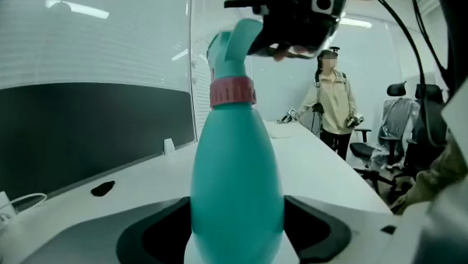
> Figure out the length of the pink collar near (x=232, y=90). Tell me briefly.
Somewhere around 2.1cm.
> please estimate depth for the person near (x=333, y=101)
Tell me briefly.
The person near (x=333, y=101) sits about 106.7cm away.
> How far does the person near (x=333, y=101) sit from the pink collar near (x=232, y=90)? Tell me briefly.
145.9cm
